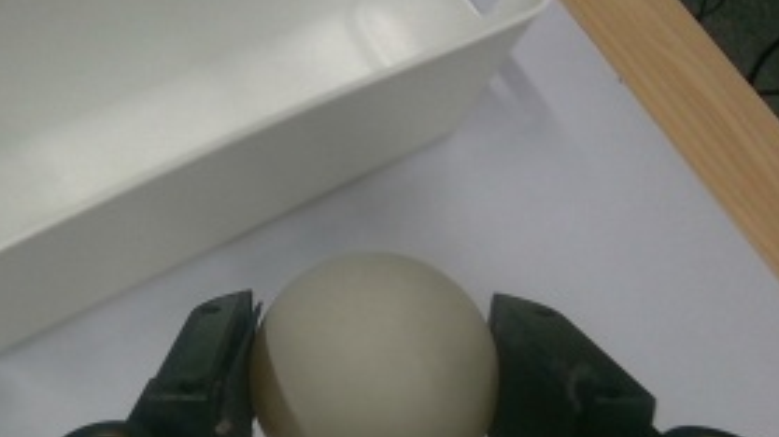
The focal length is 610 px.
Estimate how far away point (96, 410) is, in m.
0.259
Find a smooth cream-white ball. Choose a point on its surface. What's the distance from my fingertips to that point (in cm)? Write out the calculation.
Where the fingertips would meet: at (358, 346), depth ~ 11.2 cm
Smooth cream-white ball: at (374, 390), depth ~ 8.6 cm
Ahead = object depth - fingertip depth = 8.6 - 11.2 = -2.6 cm
Right of the fingertips ~ 0.0 cm
Down from the fingertips ~ 0.5 cm
Total distance = sqrt(ahead**2 + right**2 + down**2) = sqrt((-2.6)**2 + 0.0**2 + 0.5**2) = 2.6 cm
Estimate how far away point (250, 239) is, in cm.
28.9
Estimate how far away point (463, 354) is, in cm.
9.1
